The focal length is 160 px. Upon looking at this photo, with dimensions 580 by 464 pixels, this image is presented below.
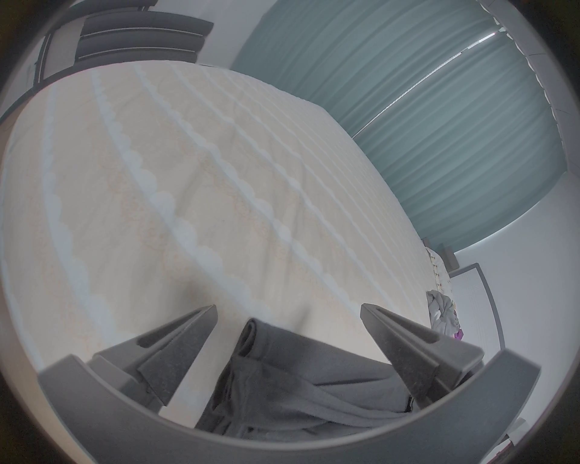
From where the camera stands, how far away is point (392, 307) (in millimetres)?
258

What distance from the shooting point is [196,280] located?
0.096 m

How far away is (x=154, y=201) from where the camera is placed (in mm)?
94

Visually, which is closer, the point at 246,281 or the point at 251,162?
the point at 246,281

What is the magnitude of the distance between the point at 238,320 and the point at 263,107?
0.403 metres

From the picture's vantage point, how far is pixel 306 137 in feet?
1.178

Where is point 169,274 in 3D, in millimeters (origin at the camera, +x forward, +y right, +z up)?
(85, -78, -28)

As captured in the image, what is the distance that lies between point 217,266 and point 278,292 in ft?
0.184

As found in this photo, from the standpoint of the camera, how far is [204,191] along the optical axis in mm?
126

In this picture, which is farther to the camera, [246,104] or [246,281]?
[246,104]

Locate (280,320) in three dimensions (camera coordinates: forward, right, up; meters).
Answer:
(0.120, -0.007, -0.073)

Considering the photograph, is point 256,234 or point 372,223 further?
point 372,223

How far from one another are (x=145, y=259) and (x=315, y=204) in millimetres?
212

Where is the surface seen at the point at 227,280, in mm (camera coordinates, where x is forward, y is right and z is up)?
(110, -46, -36)

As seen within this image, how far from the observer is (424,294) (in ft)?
1.580

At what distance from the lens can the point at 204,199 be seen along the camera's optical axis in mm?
124

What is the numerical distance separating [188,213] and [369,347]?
265mm

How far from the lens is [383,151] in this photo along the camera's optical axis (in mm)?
1168

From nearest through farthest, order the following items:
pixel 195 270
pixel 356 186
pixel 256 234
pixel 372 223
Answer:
pixel 195 270, pixel 256 234, pixel 372 223, pixel 356 186

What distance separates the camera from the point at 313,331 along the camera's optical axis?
0.439 feet

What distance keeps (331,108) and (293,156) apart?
139.1cm

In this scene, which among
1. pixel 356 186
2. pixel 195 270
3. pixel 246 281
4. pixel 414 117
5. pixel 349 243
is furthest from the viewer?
pixel 414 117

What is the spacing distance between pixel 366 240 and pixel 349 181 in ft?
0.596
